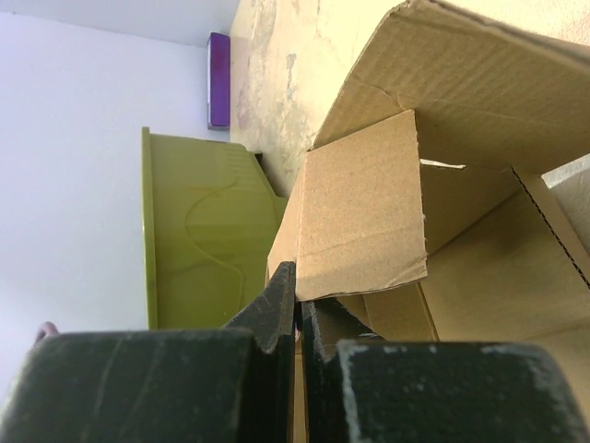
- Tell me the distance between the camera and pixel (392, 24). (in m) A rough figure will do.
= 0.09
- The box at pixel (364, 212) — depth? (in m) A rough figure will do.
= 0.11
- Could you estimate how far pixel (456, 112) is from the camera? (in m) A rough figure will do.
= 0.11
- how far is it the box at pixel (364, 212) to pixel (238, 270)
(in m) A rough figure will do.
= 0.32
- Give the depth of pixel (81, 233) relative to the camera. (in m) A rough figure will do.
= 0.68
- Is pixel (510, 175) at a shallower depth than pixel (410, 106)?
= nope
- In three-dimensional space, how far apart are pixel (397, 174) and pixel (456, 112)? (in m) A rough figure will do.
= 0.03
